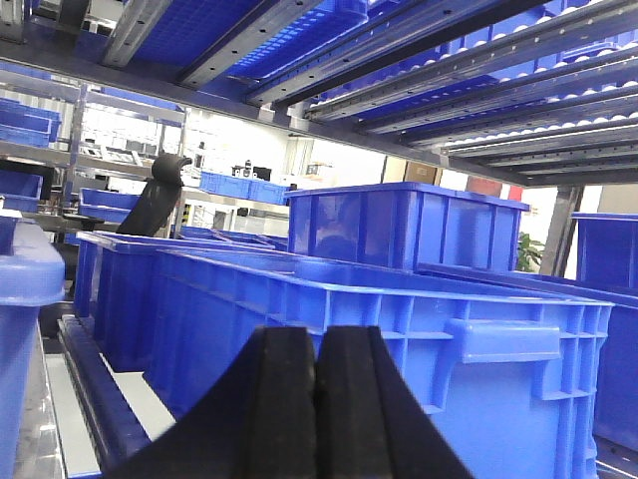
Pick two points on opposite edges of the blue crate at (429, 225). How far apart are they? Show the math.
Physical size ≈ 52.9 cm
Opposite edges: (290, 224), (517, 227)
Size in the image = √((517 − 290)² + (227 − 224)²) = 227 px
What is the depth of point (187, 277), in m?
0.51
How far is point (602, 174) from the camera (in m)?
1.27
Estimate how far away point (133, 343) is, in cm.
64.6
